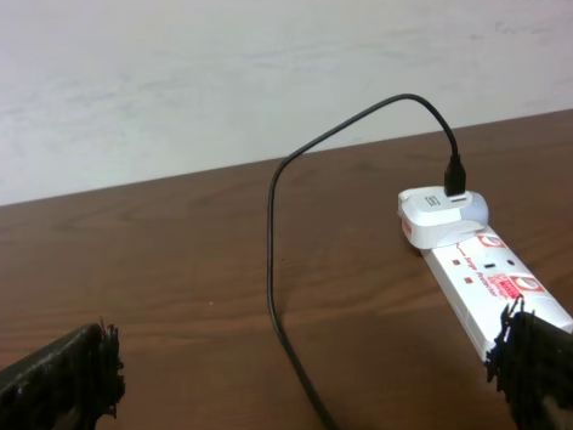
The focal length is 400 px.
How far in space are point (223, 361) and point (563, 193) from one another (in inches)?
15.27

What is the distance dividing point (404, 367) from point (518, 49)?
511mm

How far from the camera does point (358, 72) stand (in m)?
0.562

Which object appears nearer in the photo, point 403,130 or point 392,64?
point 392,64

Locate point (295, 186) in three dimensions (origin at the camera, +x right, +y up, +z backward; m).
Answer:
(0.013, 0.038, -0.532)

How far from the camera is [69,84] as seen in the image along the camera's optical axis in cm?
55.7

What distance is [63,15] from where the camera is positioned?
51.3 cm

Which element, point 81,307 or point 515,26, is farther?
point 515,26

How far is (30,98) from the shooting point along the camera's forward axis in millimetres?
565

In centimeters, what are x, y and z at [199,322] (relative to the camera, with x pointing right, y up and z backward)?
(-7.6, -9.4, -34.9)

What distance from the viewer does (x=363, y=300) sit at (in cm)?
33.6

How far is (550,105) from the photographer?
596 mm

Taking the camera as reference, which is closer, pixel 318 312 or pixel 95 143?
pixel 318 312

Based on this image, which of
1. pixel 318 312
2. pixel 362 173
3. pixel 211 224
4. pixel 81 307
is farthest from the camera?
pixel 362 173

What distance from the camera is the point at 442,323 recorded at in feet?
0.982

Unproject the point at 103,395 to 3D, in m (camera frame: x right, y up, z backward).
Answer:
(-0.043, -0.043, -0.094)

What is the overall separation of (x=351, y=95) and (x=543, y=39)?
11.17 inches

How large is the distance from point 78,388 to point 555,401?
0.094m

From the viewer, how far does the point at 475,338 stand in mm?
274

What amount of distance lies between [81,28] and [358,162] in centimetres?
41.3

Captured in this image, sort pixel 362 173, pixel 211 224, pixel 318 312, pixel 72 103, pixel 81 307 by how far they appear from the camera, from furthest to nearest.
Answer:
1. pixel 72 103
2. pixel 362 173
3. pixel 211 224
4. pixel 81 307
5. pixel 318 312

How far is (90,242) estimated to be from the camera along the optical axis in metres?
0.506

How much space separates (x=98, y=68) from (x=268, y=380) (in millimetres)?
483
